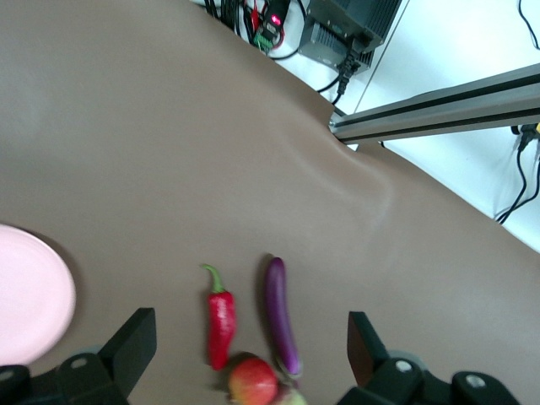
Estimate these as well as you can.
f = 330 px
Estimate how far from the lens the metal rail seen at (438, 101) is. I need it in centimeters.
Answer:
~35 cm
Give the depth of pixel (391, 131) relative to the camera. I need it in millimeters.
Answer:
~447 mm
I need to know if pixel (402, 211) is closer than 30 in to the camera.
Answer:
yes
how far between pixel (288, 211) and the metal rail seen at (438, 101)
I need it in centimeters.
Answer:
~30 cm
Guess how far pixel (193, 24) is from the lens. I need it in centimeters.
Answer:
~49 cm
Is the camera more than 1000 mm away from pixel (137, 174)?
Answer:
no
